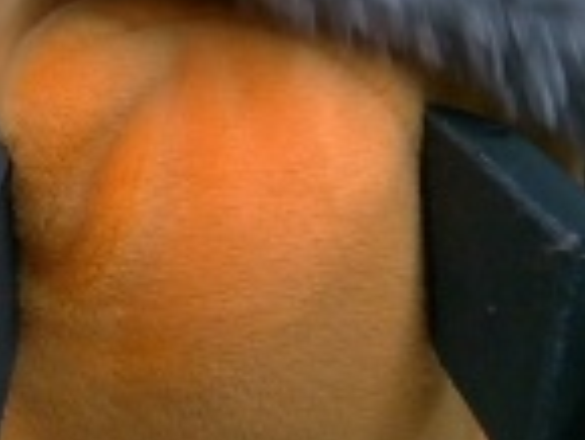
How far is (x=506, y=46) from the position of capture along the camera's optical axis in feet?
0.308

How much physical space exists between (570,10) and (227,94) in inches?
1.45

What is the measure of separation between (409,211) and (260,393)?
0.076 ft

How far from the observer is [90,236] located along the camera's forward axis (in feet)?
0.269

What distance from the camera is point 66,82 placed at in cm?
8.0

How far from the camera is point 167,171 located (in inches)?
3.16

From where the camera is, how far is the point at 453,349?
0.090 meters

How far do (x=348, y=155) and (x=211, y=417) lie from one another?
1.10 inches

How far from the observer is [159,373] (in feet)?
0.274

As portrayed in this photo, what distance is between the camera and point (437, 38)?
9.5cm

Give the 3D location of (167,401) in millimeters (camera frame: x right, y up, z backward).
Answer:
(-12, -17, -84)

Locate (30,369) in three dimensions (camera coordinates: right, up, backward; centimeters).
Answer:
(-2.7, -1.5, -8.8)

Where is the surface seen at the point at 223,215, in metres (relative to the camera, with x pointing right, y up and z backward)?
(-0.006, 0.000, -0.081)

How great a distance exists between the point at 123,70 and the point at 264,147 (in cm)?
1.5

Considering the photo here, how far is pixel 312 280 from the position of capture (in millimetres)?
84

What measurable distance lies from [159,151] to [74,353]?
22 mm

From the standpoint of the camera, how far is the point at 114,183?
0.081 meters
